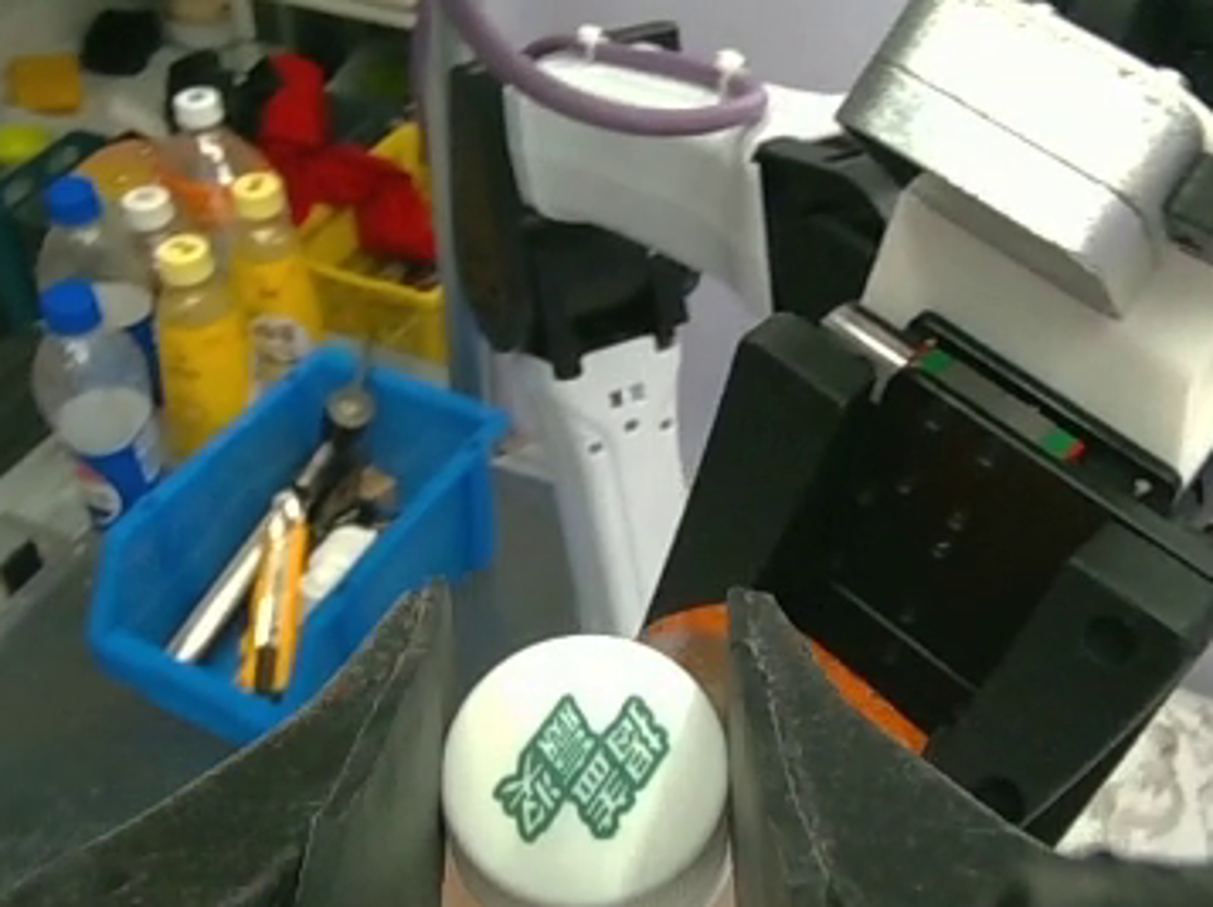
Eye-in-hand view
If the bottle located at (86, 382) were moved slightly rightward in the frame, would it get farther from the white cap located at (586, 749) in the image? no
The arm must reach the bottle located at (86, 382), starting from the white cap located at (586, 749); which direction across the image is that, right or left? left
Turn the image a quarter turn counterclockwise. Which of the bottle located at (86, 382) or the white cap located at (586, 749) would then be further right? the white cap
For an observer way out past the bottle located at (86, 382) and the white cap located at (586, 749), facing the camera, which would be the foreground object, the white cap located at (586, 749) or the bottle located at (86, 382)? the bottle
